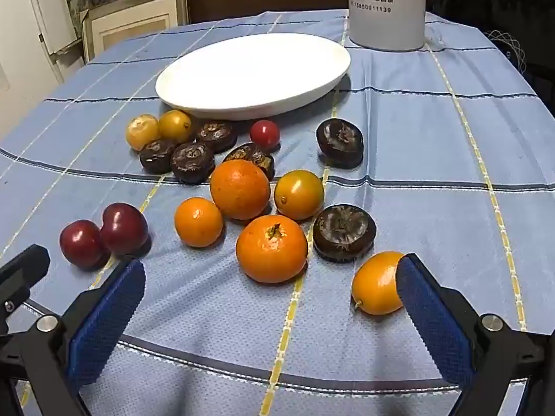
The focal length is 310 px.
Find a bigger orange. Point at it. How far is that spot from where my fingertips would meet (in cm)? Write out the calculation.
Where the fingertips would meet: pixel (274, 256), depth ~ 12.9 cm
Bigger orange: pixel (239, 187), depth ~ 21.6 cm
Ahead = object depth - fingertip depth = 21.6 - 12.9 = 8.7 cm
Right of the fingertips ~ -2.3 cm
Down from the fingertips ~ -2.5 cm
Straight-line distance = sqrt(ahead**2 + right**2 + down**2) = sqrt(8.7**2 + (-2.3)**2 + (-2.5)**2) = 9.3 cm
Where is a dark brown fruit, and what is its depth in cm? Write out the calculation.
Location: (343, 232)
Edge pixels: (312, 233), (376, 233)
Size in pixels = 376 - 312 = 64 px
True size ~ 4.2 cm
Depth = focal length * true size / size in pixels = 310 * 4.2 / 64 = 20.3 cm
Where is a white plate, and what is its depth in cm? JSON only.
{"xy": [248, 77], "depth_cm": 41.9}
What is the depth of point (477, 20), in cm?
98.4
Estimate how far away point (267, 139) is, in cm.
28.8
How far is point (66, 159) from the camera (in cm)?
34.9
